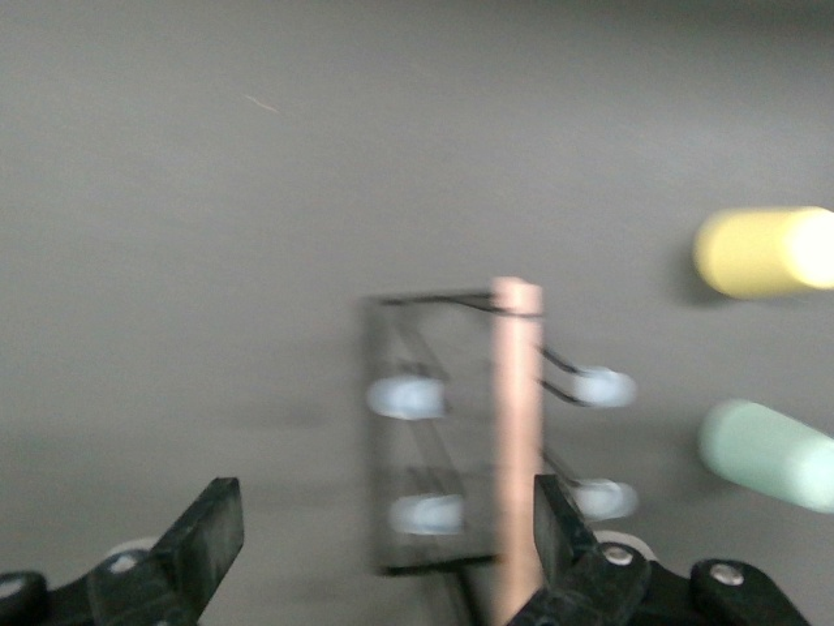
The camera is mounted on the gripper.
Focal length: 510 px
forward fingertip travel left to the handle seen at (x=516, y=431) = 9.2 centimetres
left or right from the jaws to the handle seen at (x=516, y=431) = Right
